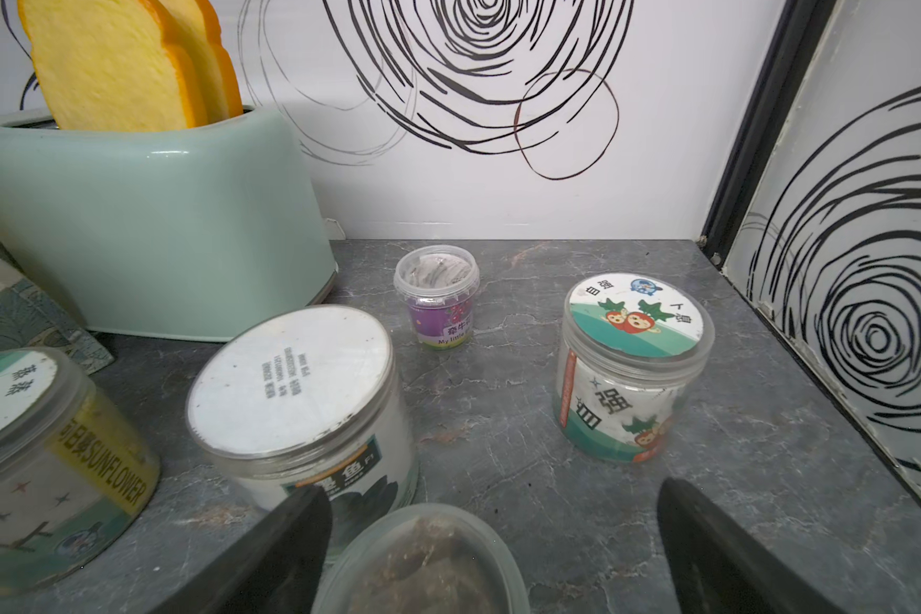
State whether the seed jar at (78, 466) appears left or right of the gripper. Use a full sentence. Relative to the gripper, the seed jar at (78, 466) is on the left.
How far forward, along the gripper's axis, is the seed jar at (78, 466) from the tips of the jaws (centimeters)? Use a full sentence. Along the gripper's pointing direction, the seed jar at (78, 466) lies ahead of the fingertips by 5.9 centimeters.
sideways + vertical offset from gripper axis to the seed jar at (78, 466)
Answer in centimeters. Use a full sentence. In the gripper's own frame, pointing the fingers straight at the seed jar at (78, 466) calls for a shift of 21.0 centimeters left and 6.2 centimeters down.
